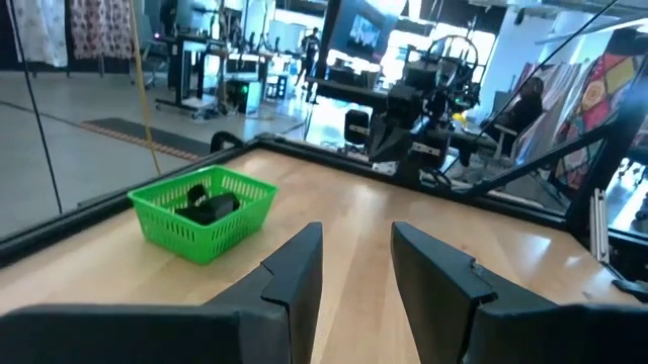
Tell me the sideways distance I'd have to cover to line up with the green basket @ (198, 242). Use centimeters. Round it. 15 cm to the left to line up with the green basket.
you need to point at the green basket - up or down in your camera picture? Direction: down.
Tell me the along-axis distance from the gripper's tips to the green basket. Use centimeters. Round it. The green basket: 22 cm.
